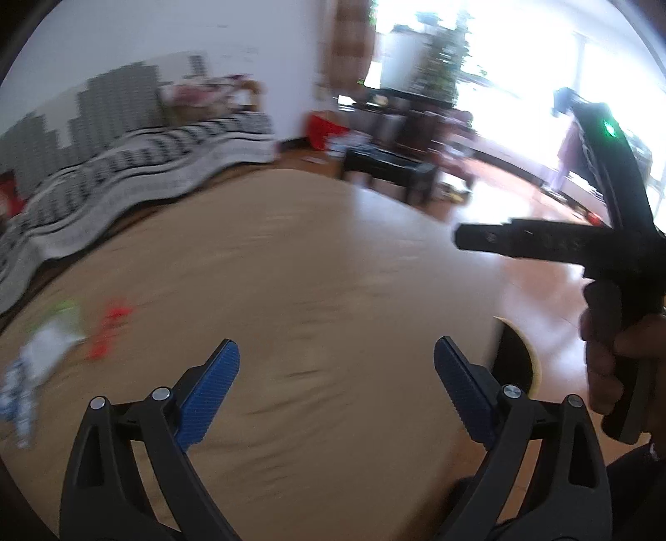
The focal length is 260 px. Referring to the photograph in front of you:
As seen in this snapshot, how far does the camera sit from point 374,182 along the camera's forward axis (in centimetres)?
156.6

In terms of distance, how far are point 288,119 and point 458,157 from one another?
4.484ft

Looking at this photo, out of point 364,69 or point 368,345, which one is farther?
point 364,69

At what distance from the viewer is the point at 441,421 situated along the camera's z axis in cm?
17.1

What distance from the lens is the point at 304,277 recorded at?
0.287 meters

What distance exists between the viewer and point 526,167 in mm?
2237

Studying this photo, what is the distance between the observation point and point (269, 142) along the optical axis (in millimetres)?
986

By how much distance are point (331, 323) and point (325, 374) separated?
0.181 feet

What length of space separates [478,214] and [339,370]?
1.580m

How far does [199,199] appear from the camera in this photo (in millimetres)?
416

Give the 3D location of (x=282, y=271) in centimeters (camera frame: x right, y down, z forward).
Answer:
(-5.9, 0.2, 29.2)

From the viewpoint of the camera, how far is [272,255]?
0.312m

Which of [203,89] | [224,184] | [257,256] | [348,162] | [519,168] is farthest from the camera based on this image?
[519,168]

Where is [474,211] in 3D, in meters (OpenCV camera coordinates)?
(0.909, -0.379, 1.443)

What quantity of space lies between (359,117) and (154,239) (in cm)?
247.1

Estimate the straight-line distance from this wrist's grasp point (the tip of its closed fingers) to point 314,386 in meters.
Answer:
0.089

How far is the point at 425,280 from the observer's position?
11.59 inches

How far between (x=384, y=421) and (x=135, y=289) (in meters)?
0.314

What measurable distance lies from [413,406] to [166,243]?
1.229ft

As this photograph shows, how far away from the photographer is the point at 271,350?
21.6cm

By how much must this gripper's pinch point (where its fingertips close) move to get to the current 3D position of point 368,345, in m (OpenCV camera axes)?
(0.032, 0.035, 0.096)

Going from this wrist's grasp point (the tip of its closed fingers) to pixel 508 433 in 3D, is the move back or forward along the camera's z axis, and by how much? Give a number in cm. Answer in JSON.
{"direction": "back", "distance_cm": 8.5}

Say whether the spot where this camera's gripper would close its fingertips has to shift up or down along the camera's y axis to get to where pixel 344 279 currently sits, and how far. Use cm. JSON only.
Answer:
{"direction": "up", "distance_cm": 2.4}

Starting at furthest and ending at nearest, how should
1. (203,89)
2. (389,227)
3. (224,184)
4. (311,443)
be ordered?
(203,89) > (224,184) > (389,227) > (311,443)

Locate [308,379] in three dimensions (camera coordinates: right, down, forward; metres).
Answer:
(-0.021, 0.091, 0.199)

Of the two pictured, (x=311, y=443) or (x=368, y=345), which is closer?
(x=311, y=443)
